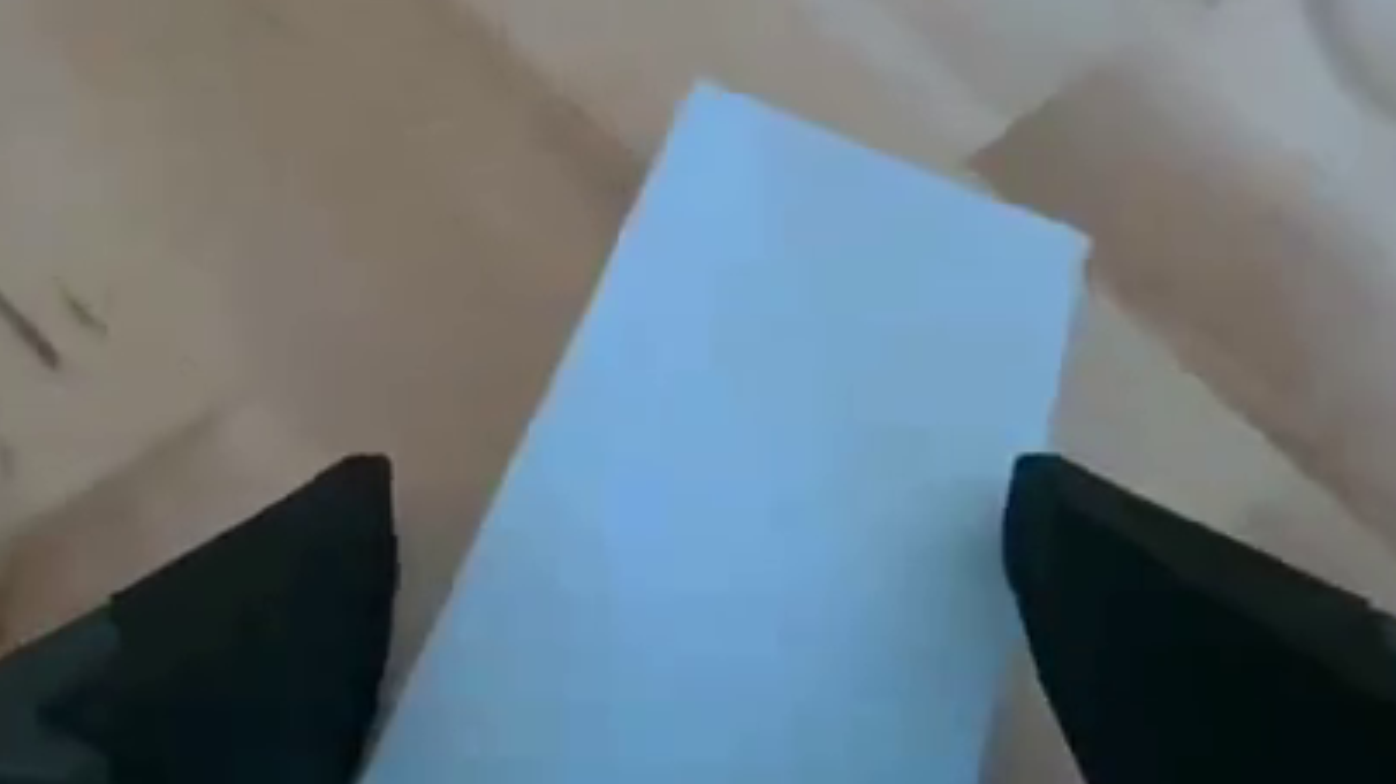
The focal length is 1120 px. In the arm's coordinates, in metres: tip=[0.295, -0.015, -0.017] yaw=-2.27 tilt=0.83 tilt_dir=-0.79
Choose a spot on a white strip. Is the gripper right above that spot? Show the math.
White strip: pixel (755, 540)
Going straight down, the gripper lands at: (721, 517)
Gap right in the picture ~ 0.003 m
Gap up in the picture ~ -0.002 m
Picture right, in the arm's axes = (cos(yaw), sin(yaw)) = (cos(-2.27), sin(-2.27)) = (-0.644, -0.765)
Picture up, in the arm's axes = (-sin(yaw), cos(yaw)) = (0.765, -0.644)
Move = gap right * picture right + gap up * picture up = 0.003 * (-0.644, -0.765) + (-0.002) * (0.765, -0.644) = (-0.003, -0.001) m
New position = tip + move = (0.295, -0.015) + (-0.003, -0.001) = (0.292, -0.016) m
Length of the move = sqrt((-0.003)**2 + (-0.001)**2) = 0.003 m
Lined up (within 0.02 m)? 0.003 < 0.02, so yes
